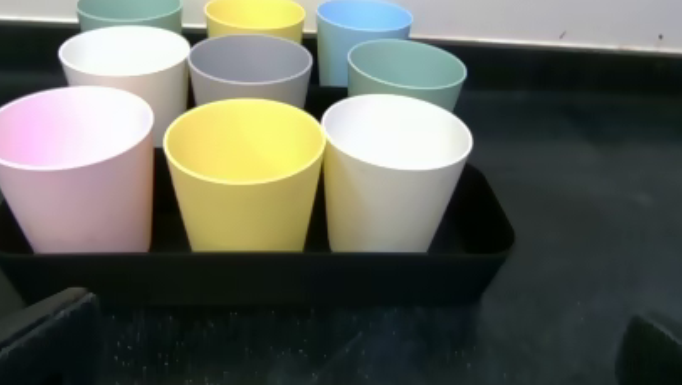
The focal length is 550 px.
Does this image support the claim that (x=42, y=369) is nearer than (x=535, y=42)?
Yes

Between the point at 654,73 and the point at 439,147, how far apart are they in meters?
0.377

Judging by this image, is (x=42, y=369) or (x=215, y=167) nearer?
(x=42, y=369)

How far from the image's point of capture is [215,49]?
0.371 metres

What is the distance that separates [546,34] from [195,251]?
0.429 meters

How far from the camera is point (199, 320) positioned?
0.284 m

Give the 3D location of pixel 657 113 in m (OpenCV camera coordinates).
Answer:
(0.328, -0.082, 0.562)

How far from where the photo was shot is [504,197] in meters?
0.408

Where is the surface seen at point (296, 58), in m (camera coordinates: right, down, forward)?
(-0.031, -0.094, 0.374)

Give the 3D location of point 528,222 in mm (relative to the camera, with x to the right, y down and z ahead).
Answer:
(131, 21, 384)

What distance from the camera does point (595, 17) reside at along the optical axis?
0.526 m

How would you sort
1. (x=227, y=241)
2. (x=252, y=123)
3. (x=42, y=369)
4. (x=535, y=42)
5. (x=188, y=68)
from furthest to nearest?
(x=535, y=42) > (x=188, y=68) > (x=252, y=123) > (x=227, y=241) > (x=42, y=369)

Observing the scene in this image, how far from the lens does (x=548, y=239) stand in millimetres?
369

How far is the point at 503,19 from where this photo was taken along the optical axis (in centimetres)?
52.0

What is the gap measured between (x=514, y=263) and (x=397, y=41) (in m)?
0.179

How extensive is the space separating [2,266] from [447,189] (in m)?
0.219

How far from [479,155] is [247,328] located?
260 millimetres

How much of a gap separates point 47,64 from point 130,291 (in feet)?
1.048

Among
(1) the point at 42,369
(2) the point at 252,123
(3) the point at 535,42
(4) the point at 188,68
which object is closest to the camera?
(1) the point at 42,369

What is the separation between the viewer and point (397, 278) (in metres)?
0.289

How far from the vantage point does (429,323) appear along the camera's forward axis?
0.298 metres

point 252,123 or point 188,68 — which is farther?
point 188,68

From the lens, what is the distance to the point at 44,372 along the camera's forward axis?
83 mm
